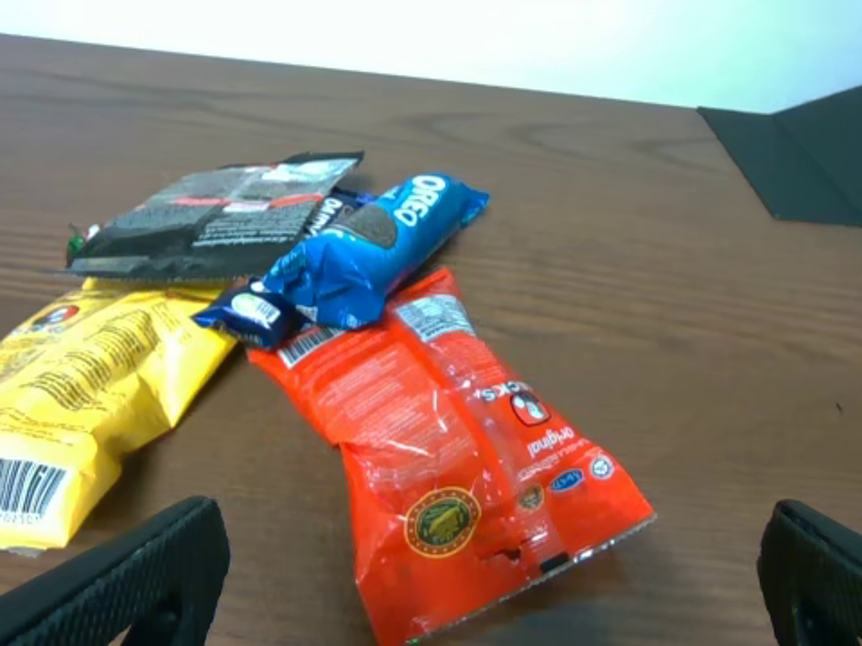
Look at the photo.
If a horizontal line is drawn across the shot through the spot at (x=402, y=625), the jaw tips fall above it.
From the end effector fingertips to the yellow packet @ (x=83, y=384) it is 19.5 centimeters.
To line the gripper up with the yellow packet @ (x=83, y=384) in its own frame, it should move 15.2 centimeters to the left and 4.4 centimeters down.
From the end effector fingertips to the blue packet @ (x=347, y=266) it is 17.7 centimeters.
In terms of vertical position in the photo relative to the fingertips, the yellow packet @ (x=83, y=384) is further up.
